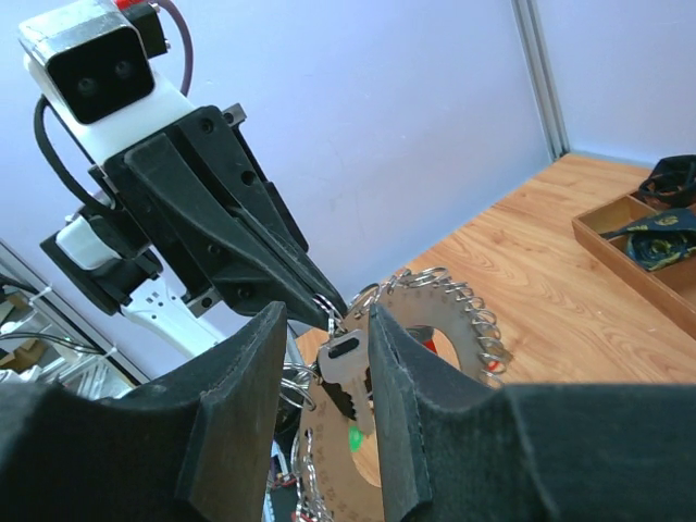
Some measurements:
**Do I correct left or right to get aligned with the green tag? Answer in JSON.**
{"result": "right"}

**State the distance between the gripper fingertips and the silver key. Give it in millimetres. Answer in JSON.**
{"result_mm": 41}

